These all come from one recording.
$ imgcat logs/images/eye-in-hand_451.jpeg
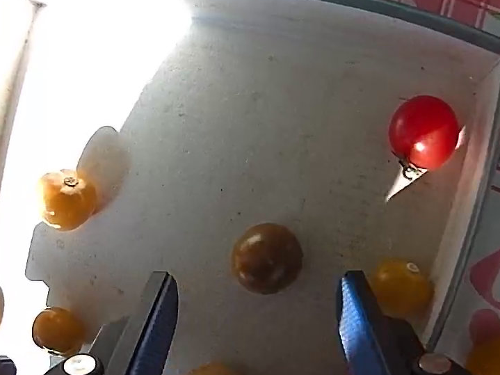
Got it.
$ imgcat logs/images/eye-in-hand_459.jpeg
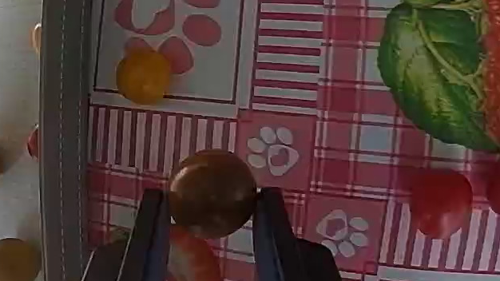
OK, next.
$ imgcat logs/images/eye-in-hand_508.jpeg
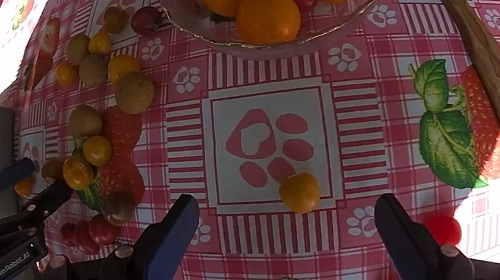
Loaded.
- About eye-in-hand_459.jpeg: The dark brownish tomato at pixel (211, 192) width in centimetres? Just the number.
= 2.2
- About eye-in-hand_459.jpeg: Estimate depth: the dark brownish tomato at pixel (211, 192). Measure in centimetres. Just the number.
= 11.6
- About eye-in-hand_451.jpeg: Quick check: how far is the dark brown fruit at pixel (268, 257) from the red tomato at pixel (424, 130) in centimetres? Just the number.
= 6.0
